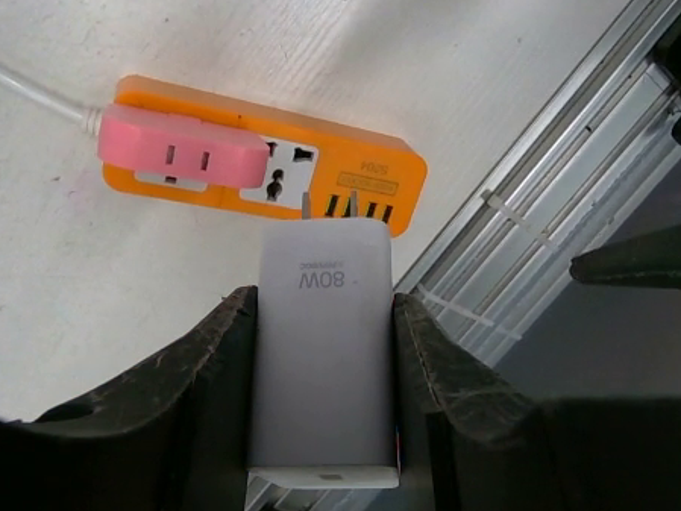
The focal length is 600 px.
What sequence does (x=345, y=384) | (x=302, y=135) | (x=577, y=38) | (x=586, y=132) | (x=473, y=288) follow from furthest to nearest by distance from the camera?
(x=473, y=288) → (x=586, y=132) → (x=577, y=38) → (x=302, y=135) → (x=345, y=384)

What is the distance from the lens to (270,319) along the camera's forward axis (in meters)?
0.132

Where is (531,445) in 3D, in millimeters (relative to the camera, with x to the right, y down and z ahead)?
(13, 13, 41)

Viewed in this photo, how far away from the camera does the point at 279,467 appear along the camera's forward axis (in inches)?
4.72

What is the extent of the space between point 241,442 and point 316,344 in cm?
2.5

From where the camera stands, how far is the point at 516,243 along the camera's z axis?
0.399 meters

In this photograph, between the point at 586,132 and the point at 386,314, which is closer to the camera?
the point at 386,314

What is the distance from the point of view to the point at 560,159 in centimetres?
37.5

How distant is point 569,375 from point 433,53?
0.291 metres

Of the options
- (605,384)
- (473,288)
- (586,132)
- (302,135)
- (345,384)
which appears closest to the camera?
(345,384)

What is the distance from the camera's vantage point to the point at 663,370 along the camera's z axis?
0.505 m

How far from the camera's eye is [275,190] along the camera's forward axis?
0.303 m

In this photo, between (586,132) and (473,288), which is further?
(473,288)

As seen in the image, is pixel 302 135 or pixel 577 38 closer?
pixel 302 135

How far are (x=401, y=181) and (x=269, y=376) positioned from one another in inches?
8.03

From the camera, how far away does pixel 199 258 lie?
0.341 meters

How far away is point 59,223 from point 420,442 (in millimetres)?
276

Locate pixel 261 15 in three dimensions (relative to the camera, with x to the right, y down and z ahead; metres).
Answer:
(-0.038, -0.117, 0.287)

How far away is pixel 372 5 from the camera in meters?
0.298

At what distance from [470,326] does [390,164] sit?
164mm

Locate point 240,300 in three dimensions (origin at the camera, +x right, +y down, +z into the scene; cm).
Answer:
(-2.2, 1.0, 13.3)

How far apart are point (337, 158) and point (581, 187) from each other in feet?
0.606

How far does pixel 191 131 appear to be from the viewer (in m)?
0.235
